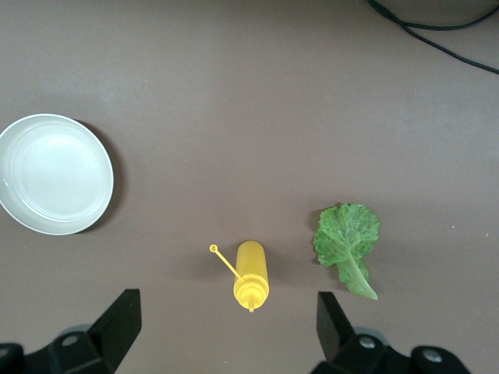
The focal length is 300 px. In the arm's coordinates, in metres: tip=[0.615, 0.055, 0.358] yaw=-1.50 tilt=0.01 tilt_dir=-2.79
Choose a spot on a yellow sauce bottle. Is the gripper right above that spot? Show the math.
Yellow sauce bottle: at (252, 288)
Where the gripper would land: (242, 196)
Gap right in the image: about 0.014 m
Gap up in the image: about -0.097 m
Image right, in the arm's axes = (cos(yaw), sin(yaw)) = (cos(-1.50), sin(-1.50)) = (0.071, -0.997)
Image up, in the arm's axes = (-sin(yaw), cos(yaw)) = (0.997, 0.071)
Move = gap right * image right + gap up * image up = 0.014 * (0.071, -0.997) + (-0.097) * (0.997, 0.071) = (-0.096, -0.021) m
Goal = tip + move = (0.615, 0.055) + (-0.096, -0.021) = (0.519, 0.034) m
Distance to move = sqrt((-0.096)^2 + (-0.021)^2) = 0.098 m
Lined up (within 0.02 m)? 0.098 >= 0.02, so no
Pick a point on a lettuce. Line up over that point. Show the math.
Lettuce: at (347, 234)
Where the gripper would land: (242, 196)
Gap right in the image: about 0.178 m
Gap up in the image: about -0.065 m
Image right, in the arm's axes = (cos(yaw), sin(yaw)) = (cos(-1.50), sin(-1.50)) = (0.071, -0.997)
Image up, in the arm's axes = (-sin(yaw), cos(yaw)) = (0.997, 0.071)
Move = gap right * image right + gap up * image up = 0.178 * (0.071, -0.997) + (-0.065) * (0.997, 0.071) = (-0.052, -0.182) m
Goal = tip + move = (0.615, 0.055) + (-0.052, -0.182) = (0.563, -0.127) m
Distance to move = sqrt((-0.052)^2 + (-0.182)^2) = 0.189 m
Lined up before the move (within 0.02 m)? 0.189 >= 0.02, so no
